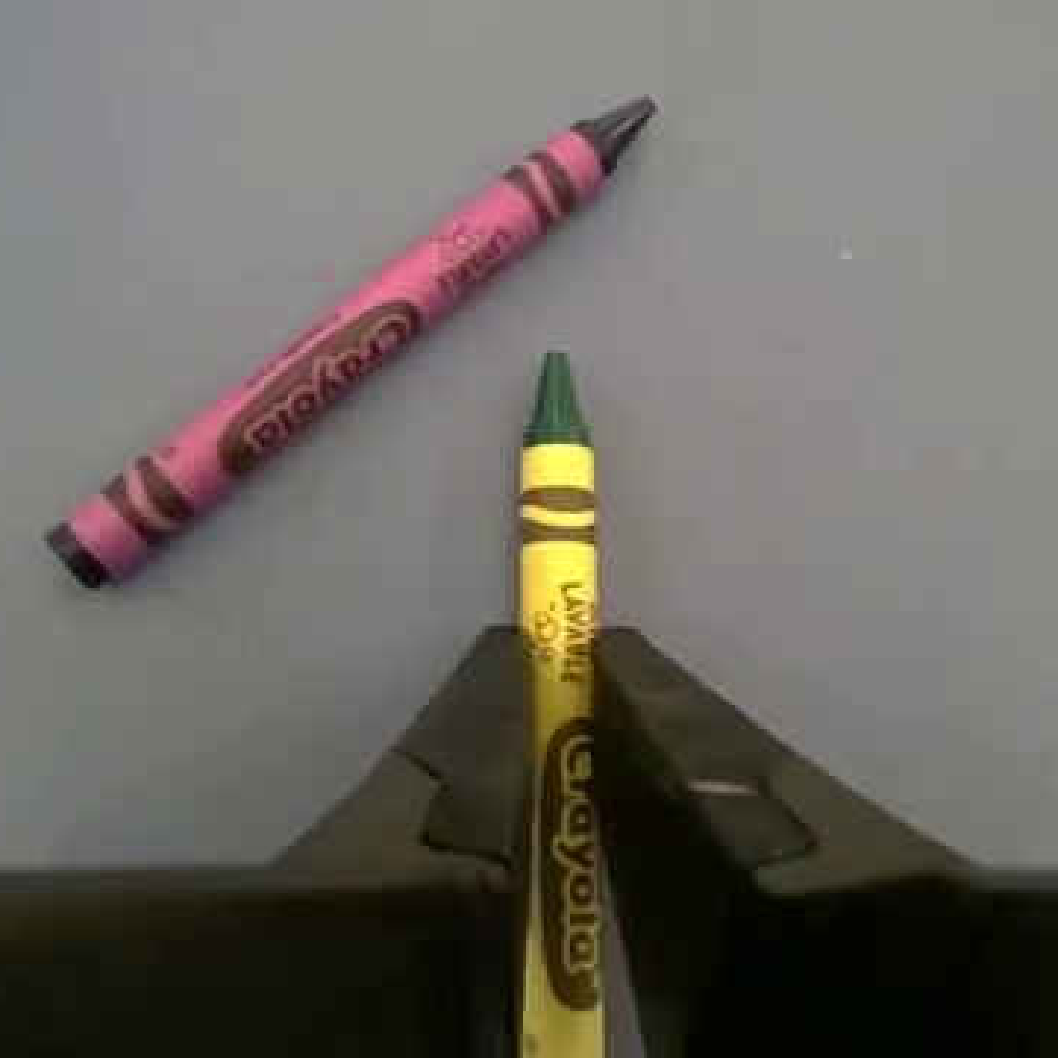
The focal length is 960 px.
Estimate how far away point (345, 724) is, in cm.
10.5
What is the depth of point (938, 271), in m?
0.120
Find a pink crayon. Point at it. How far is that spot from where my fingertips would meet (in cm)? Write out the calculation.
Where the fingertips would meet: at (572, 688), depth ≈ 10.9 cm
Pink crayon: at (345, 348), depth ≈ 10.8 cm
Forward = object depth − fingertip depth = 10.8 − 10.9 = -0.1 cm
Right of the fingertips ≈ -2.6 cm
Down from the fingertips ≈ -3.9 cm
Distance = √(forward² + right² + down²) = √((-0.1)² + (-2.6)² + (-3.9)²) = 4.7 cm
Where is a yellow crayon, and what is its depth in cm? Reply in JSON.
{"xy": [559, 515], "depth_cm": 10.5}
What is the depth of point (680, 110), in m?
0.122
